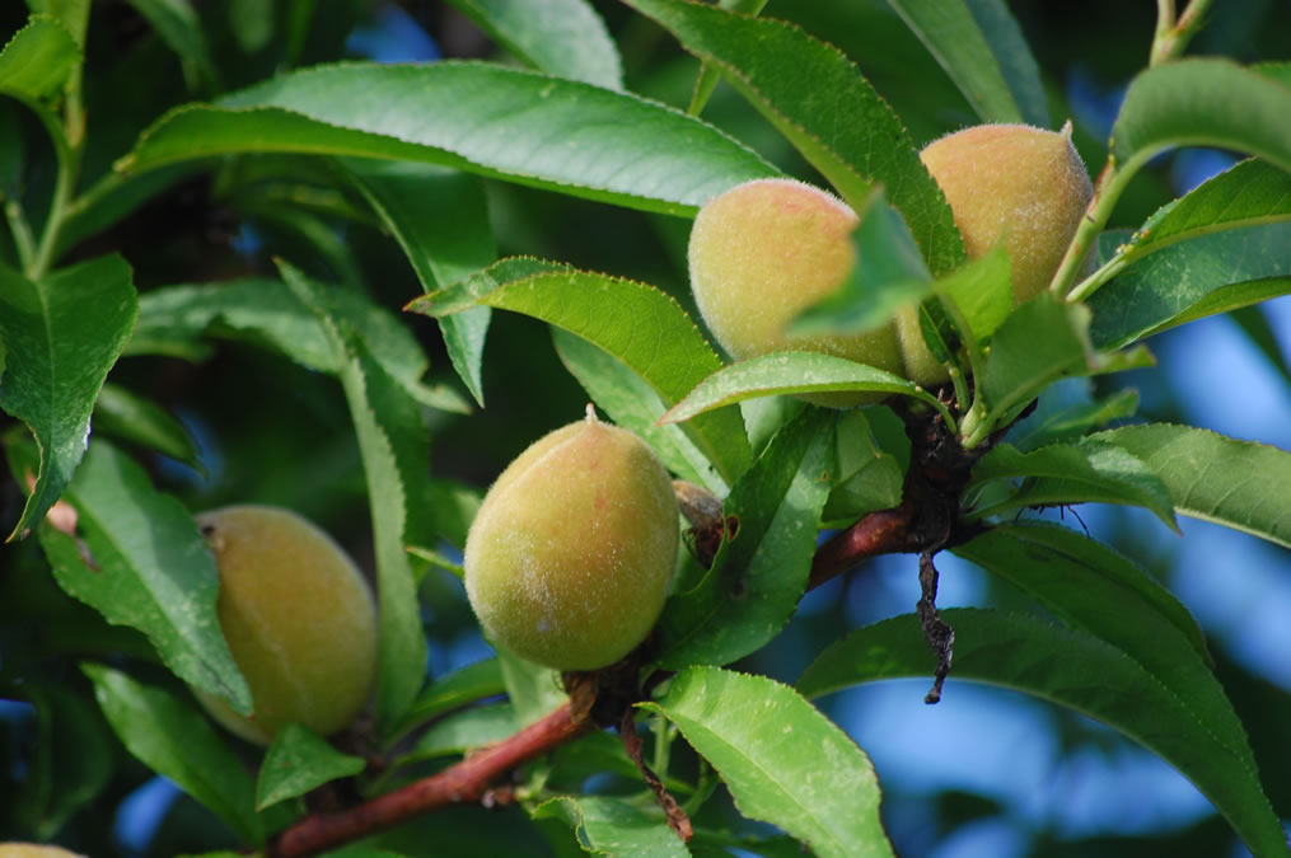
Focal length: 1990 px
What's the distance from my viewpoint to the green leaf @ (x=469, y=130)?
1) 15.4 inches
2) 7.3 inches

1)

Pick the nearer of the unripe green peach @ (x=574, y=547) and the spot at pixel (x=255, y=615).
1) the unripe green peach @ (x=574, y=547)
2) the spot at pixel (x=255, y=615)

1)

Distance, the green leaf @ (x=469, y=130) to the unripe green peach @ (x=574, y=547)?
1) 3.9 inches
2) 8.2 inches

1)

I need to know if the spot at pixel (x=716, y=251) is closer than 6 inches to the camera.
1) No
2) Yes

1)

